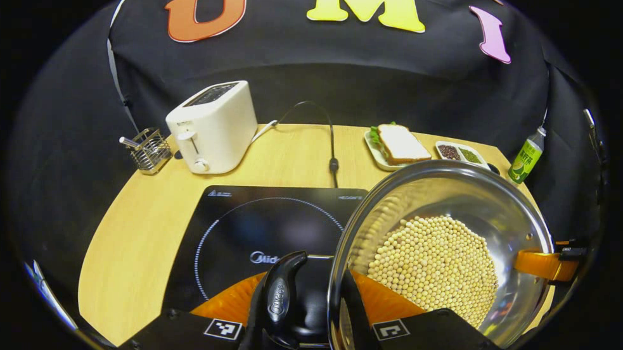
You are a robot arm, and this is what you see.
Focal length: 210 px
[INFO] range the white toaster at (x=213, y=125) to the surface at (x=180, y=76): 0.379 metres
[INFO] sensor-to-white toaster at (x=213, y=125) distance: 0.302 metres
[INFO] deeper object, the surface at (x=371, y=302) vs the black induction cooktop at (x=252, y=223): the black induction cooktop at (x=252, y=223)
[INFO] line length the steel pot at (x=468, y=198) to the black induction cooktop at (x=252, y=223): 0.273 metres
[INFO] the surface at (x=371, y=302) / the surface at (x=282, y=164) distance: 0.353 metres
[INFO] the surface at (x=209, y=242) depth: 0.218 metres
